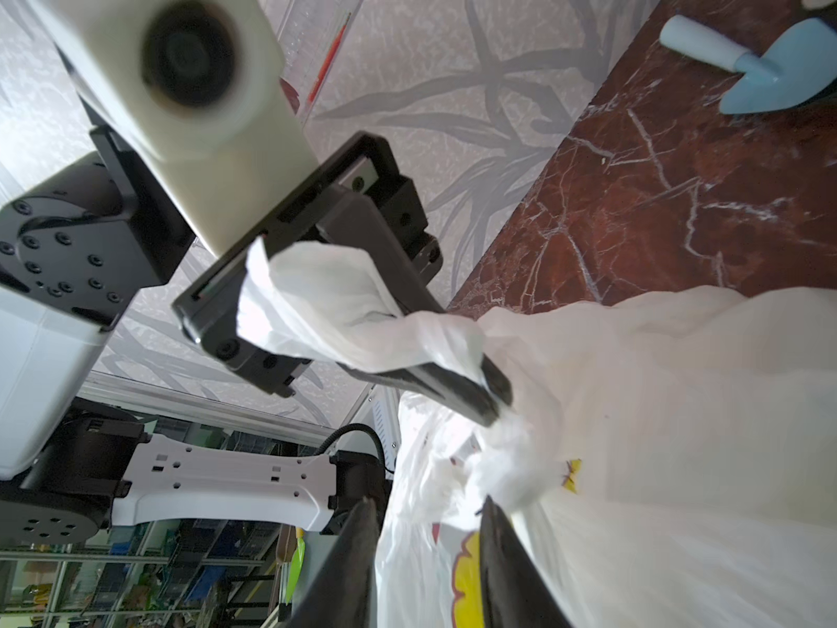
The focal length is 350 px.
| forward gap from the jaw tips along the approach axis to the twisted white handle at [368, 320] | 2.7 cm |
| sideways offset of the twisted white handle at [368, 320] from fingertips | left 1.7 cm |
| the twisted white handle at [368, 320] above/below tool axis (wrist cam) | up 4.2 cm |
